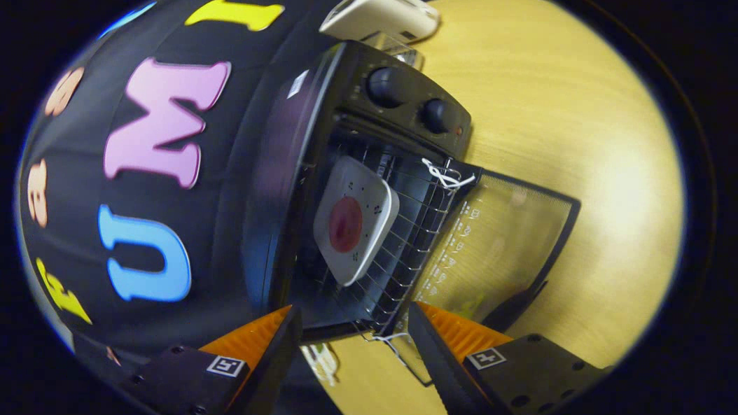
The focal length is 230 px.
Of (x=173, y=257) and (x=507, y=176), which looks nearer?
(x=507, y=176)

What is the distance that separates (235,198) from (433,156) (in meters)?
0.508

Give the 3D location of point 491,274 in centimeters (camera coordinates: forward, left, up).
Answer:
(19.3, -12.4, -7.6)

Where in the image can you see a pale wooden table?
(571, 129)

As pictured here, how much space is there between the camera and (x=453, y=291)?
0.217 m

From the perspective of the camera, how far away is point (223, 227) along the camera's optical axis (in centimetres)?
50.5

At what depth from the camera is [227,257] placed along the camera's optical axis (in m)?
0.526

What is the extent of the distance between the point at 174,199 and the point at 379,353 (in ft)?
1.908

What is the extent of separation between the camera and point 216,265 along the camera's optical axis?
50.8cm

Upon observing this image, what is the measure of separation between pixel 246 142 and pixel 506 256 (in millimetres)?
602

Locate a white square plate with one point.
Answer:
(356, 219)

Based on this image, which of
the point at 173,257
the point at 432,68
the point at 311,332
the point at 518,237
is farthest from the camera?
the point at 173,257

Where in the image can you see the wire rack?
(407, 234)

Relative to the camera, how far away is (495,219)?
0.209 m

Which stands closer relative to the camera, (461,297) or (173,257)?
(461,297)

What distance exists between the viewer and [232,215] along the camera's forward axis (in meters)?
0.516

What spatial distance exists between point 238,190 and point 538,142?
62.3 centimetres

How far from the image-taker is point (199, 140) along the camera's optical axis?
0.416 m

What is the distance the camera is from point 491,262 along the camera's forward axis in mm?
198

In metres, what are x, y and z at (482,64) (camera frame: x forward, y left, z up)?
(0.244, -0.184, 0.256)

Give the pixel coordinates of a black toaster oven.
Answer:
(347, 185)
